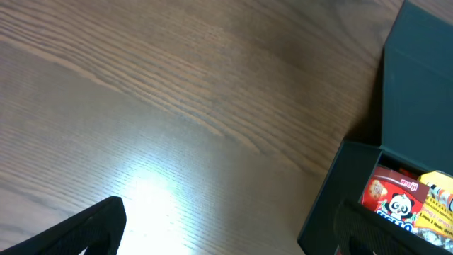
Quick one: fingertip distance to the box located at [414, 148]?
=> 31.9 cm
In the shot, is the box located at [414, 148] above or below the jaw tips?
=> above
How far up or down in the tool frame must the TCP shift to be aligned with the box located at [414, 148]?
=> 8.3 cm down
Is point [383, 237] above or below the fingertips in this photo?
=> below
